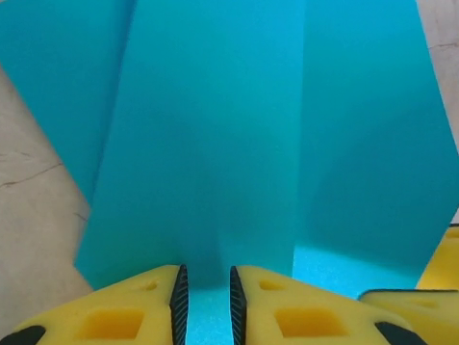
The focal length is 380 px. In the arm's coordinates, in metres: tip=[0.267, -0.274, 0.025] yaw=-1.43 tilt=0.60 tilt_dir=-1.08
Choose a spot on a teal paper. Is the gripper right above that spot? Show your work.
Teal paper: pixel (55, 37)
Spot straight below the gripper: (204, 281)
Offset right in the picture ~ -0.029 m
Offset up in the picture ~ 0.059 m
Picture right, in the arm's axes = (cos(yaw), sin(yaw)) = (cos(-1.43), sin(-1.43)) = (0.140, -0.990)
Picture up, in the arm's axes = (-sin(yaw), cos(yaw)) = (0.990, 0.140)
Move = offset right * picture right + offset up * picture up = -0.029 * (0.140, -0.990) + 0.059 * (0.990, 0.140) = (0.054, 0.037) m
Goal = tip + move = (0.267, -0.274) + (0.054, 0.037) = (0.321, -0.237) m
Length of the move = sqrt(0.054**2 + 0.037**2) = 0.065 m
Lined up (within 0.02 m)? 0.065 >= 0.02, so no
